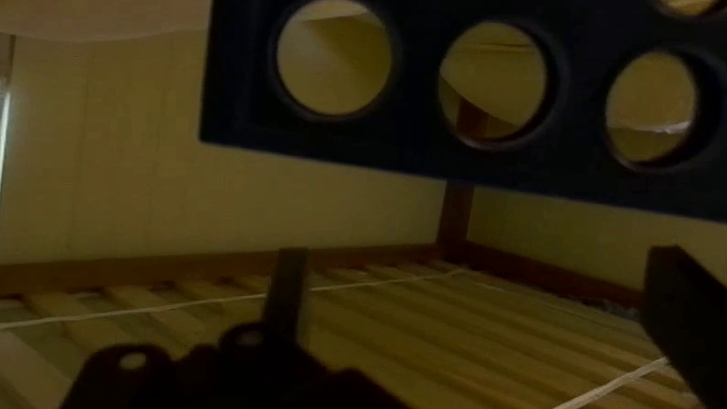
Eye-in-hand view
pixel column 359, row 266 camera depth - 1843 millimetres.
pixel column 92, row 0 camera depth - 459 millimetres.
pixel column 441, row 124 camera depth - 137 millimetres.
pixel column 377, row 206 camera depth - 1984 millimetres.
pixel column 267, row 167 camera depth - 1661 millimetres.
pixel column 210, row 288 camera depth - 1440 millimetres.
